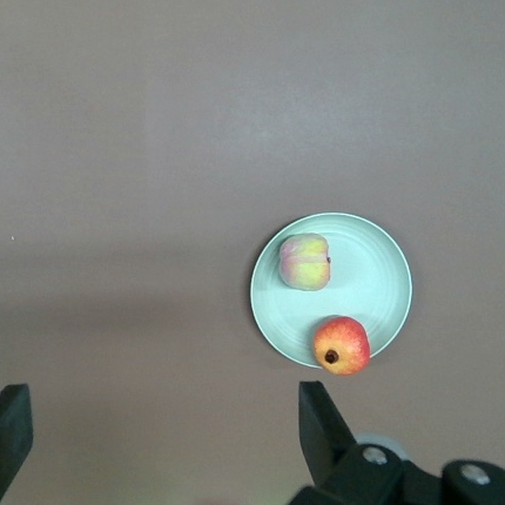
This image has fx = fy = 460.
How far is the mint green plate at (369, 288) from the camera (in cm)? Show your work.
Real size ≈ 22.3 cm
Edge pixels: (251, 304), (409, 271)
Size in the image = sqrt((409 - 251)^2 + (304 - 271)^2) = 161 px
Depth = focal length * real size / size in the image = 460 * 22.3 / 161 = 63.7 cm
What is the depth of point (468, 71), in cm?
61.0
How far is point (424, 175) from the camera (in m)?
0.629
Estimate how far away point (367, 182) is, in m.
0.635
